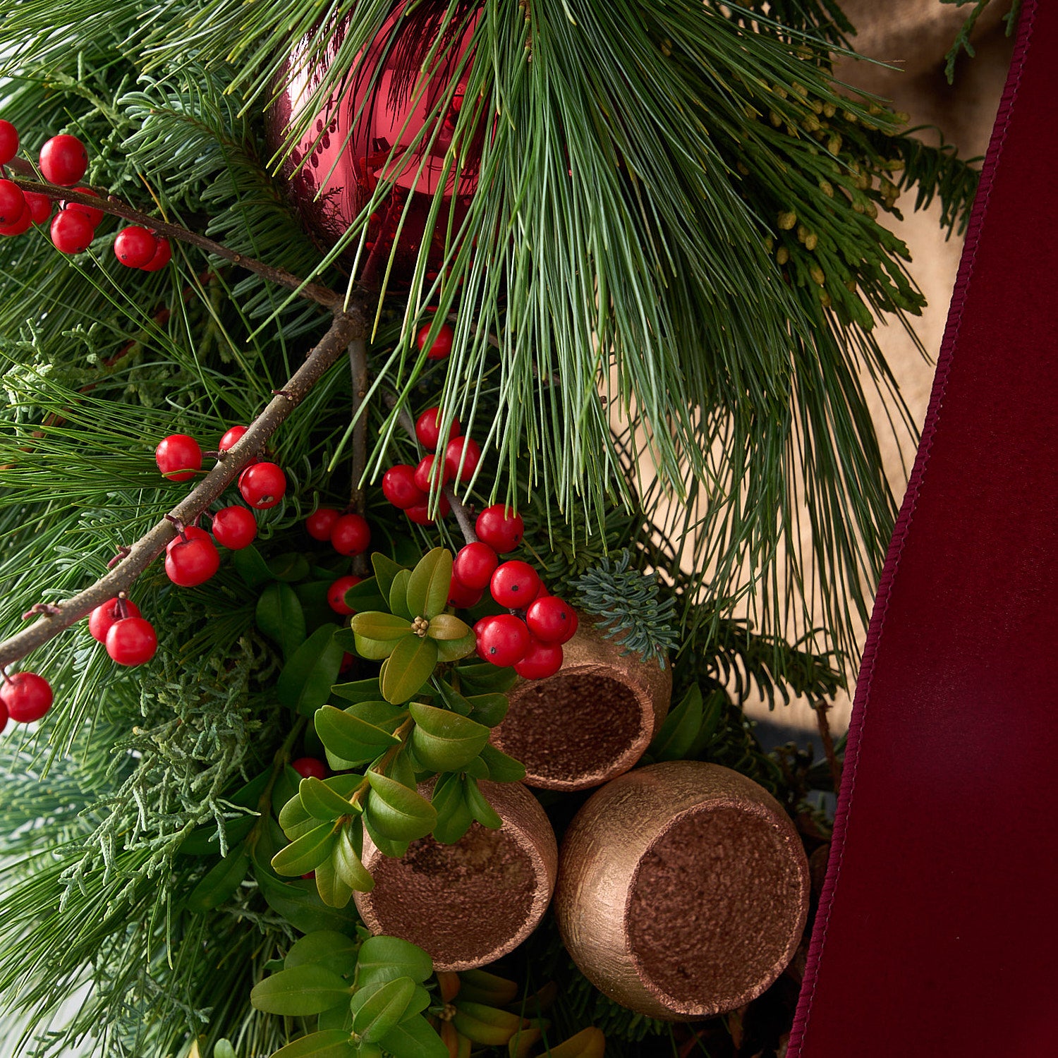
(1) If I drew a straight line from the glossy green leaf at pixel (310,671) to the red berry cluster at pixel (512,592), how long would it be? Measure in mm.
Solution: About 48mm
(2) what is distance of the green oval leaf at pixel (300,992) to the camera
Measure in mm.
Solution: About 233mm
(3) The point at (832,410) is how far from the camera? Measure in mm.
Solution: About 256mm
(4) From the green oval leaf at pixel (300,992), how far is the point at (1006,182)? Measure in mm.
Solution: About 184mm
(5) What depth does the camera see the red berry cluster at pixel (512,592) at? Measure in mm.
Solution: About 230mm
(6) what depth is the glossy green leaf at pixel (310,671) at
Measure in mm.
Solution: About 253mm
(7) What's the range from the camera to the hollow copper bead at pixel (681,890)? Measure in mm.
Solution: About 246mm
